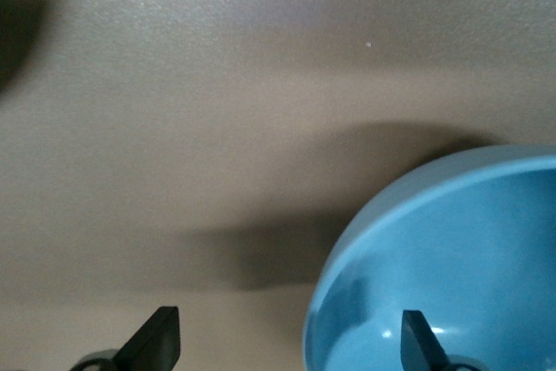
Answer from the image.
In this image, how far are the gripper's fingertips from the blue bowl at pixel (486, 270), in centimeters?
around 9 cm

